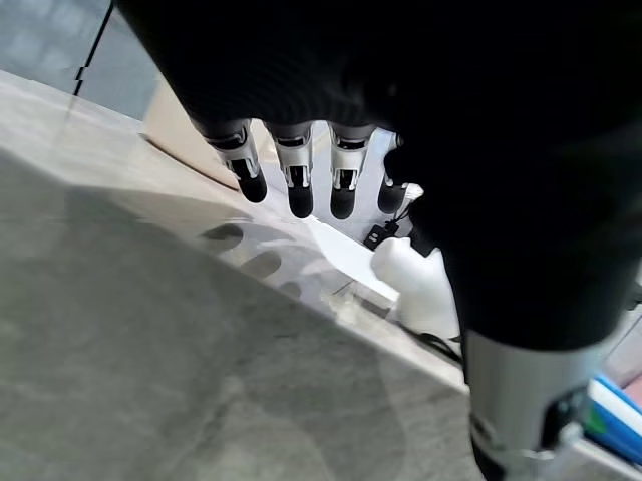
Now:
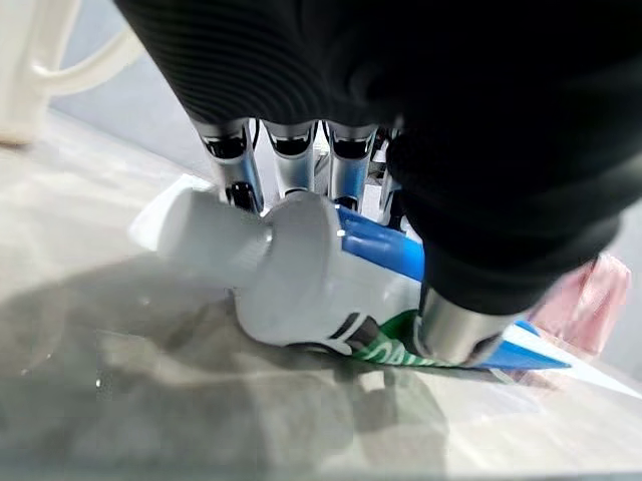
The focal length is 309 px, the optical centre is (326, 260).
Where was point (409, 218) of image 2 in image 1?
on the gripper
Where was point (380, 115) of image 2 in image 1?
on the gripper
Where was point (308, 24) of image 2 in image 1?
on the gripper
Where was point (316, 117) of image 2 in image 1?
on the gripper
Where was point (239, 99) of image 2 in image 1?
on the gripper
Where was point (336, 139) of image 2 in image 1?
on the gripper
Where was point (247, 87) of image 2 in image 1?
on the gripper
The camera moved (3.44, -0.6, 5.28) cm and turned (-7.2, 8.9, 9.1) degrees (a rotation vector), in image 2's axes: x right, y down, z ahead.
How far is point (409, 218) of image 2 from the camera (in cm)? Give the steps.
Same point in image 1: it moves with the camera, so can't triangulate
Depth by eye ≈ 8.0 cm
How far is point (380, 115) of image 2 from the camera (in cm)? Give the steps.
Same point in image 1: it moves with the camera, so can't triangulate
Depth by eye ≈ 6.2 cm
